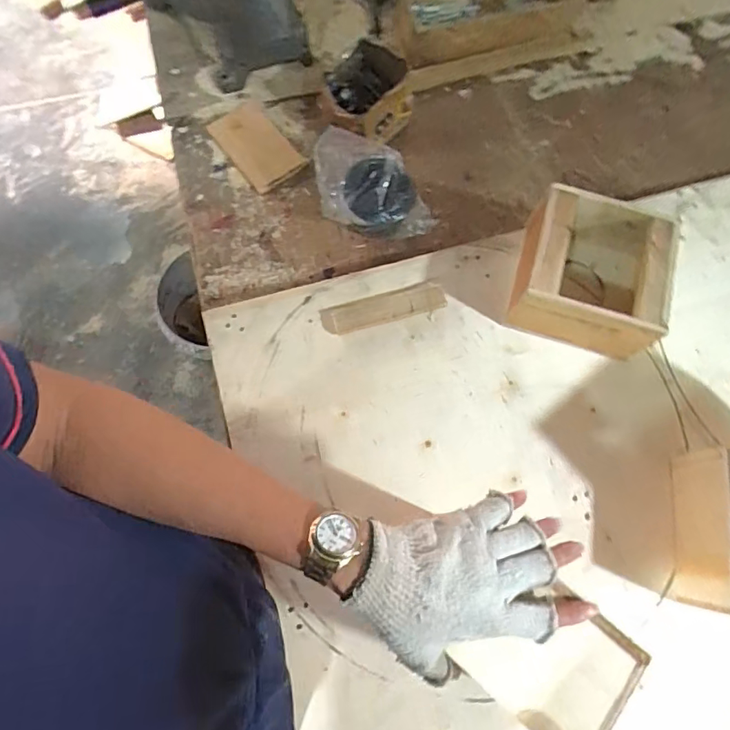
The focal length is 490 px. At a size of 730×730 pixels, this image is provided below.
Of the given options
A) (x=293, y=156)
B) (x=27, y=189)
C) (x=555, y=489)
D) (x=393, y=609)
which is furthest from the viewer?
(x=27, y=189)

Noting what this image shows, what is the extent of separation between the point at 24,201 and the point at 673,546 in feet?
6.384

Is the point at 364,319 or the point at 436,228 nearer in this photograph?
the point at 364,319

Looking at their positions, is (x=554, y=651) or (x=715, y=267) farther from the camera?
(x=715, y=267)

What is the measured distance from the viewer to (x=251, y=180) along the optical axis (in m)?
0.756

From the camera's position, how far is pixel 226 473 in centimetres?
35.6

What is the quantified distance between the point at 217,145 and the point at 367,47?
27.1 centimetres

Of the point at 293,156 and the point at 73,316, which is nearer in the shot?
the point at 293,156

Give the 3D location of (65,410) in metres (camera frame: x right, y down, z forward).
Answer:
(-0.205, 0.031, 0.337)

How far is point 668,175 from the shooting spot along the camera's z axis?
72.0cm

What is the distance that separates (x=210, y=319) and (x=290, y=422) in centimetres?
17.3

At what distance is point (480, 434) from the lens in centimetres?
59.8

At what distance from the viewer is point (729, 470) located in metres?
0.513

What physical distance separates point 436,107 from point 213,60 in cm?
40.3

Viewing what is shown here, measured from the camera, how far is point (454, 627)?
338 mm

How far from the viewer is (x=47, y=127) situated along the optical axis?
1675 millimetres

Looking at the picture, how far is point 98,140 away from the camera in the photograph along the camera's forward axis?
5.545 feet

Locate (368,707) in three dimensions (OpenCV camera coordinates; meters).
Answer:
(0.004, 0.357, 0.514)

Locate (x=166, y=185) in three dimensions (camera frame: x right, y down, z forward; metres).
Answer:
(-0.647, -0.584, 1.604)

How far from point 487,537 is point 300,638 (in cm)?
28.1

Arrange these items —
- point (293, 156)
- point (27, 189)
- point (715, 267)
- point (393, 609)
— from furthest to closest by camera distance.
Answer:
point (27, 189), point (293, 156), point (715, 267), point (393, 609)

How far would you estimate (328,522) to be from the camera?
1.130 ft

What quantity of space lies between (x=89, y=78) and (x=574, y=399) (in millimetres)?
1941
